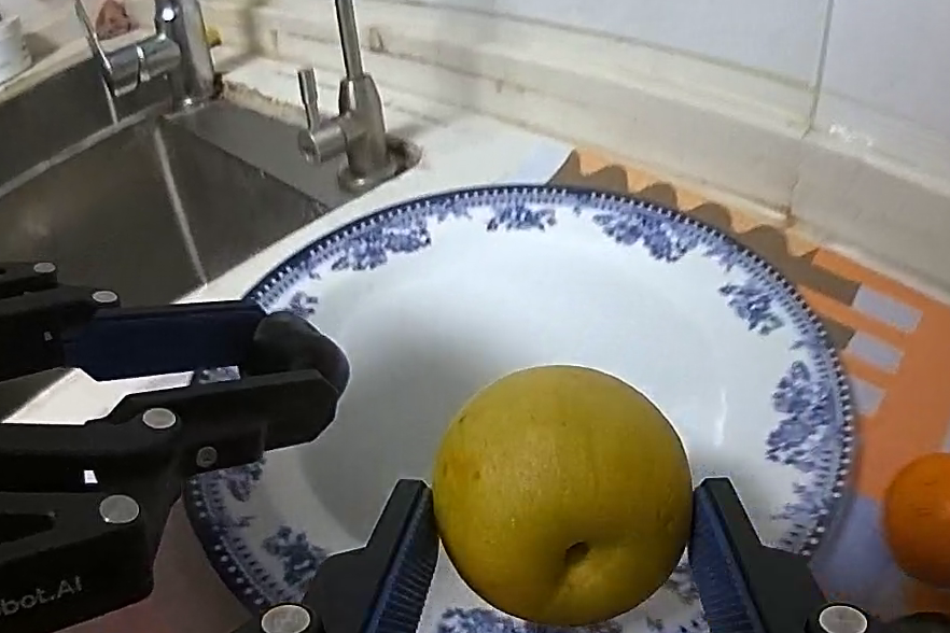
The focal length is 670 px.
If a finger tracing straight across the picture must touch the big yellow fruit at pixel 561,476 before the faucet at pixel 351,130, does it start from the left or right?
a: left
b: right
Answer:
b
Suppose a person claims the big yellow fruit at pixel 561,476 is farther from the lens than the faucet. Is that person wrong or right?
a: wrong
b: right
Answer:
a
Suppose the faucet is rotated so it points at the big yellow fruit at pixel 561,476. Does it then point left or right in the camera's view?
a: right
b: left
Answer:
a
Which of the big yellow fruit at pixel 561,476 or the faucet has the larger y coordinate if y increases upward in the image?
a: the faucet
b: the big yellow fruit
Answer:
a
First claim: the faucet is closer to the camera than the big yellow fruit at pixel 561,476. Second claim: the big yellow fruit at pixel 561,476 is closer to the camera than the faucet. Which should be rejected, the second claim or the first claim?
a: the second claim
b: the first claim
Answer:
b
